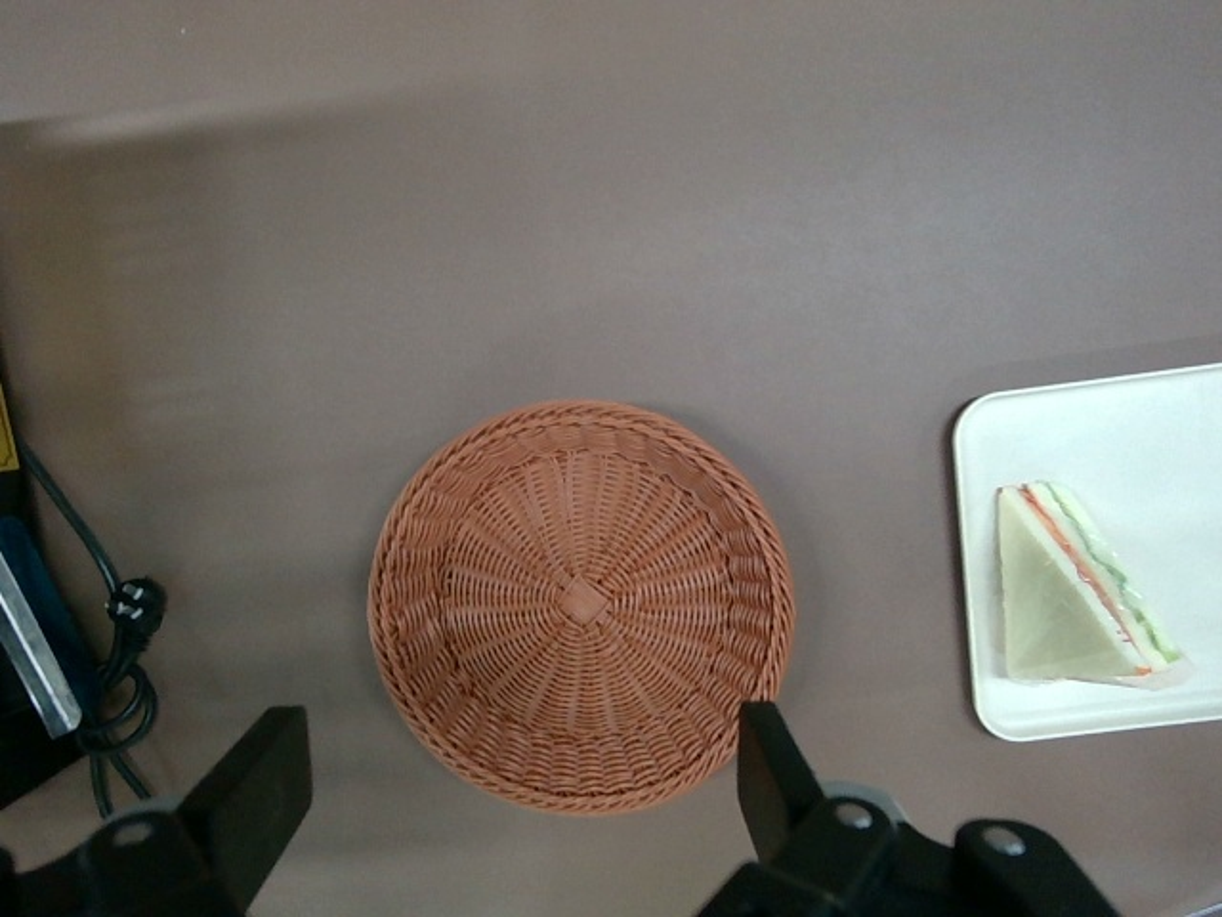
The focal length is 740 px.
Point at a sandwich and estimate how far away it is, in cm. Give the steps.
Location: (1079, 612)
Edge pixels: (1083, 508), (1091, 680)
Apparent size = √((1091 - 1083)² + (680 - 508)²) = 172 px
True size ≈ 12.0 cm
Depth = focal length · true size / apparent size = 740 · 12.0 / 172 = 51.6 cm
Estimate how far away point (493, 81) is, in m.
0.524
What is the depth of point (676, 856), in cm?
58.3
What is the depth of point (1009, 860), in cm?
9.5
